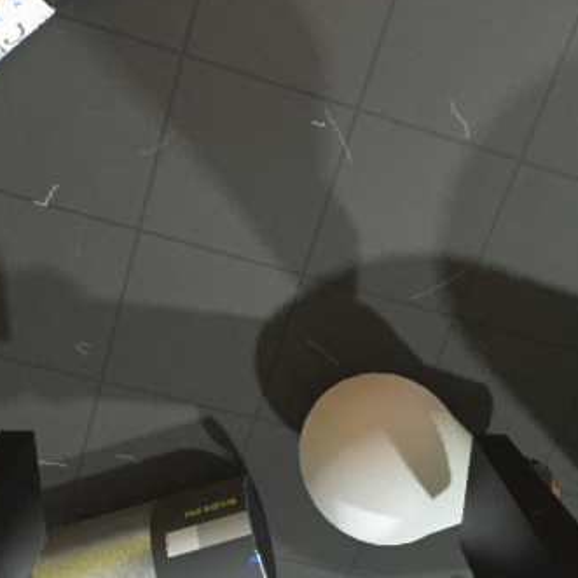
What is the up/down distance the TCP must travel in the tool frame to align with the battery?
Answer:
26 mm down
how should u move the fingers to reach the bulb (side, height, depth)
Answer:
25 mm right, 0 mm up, 8 mm forward
How far should you strafe to line up with the battery?
Answer:
18 mm left
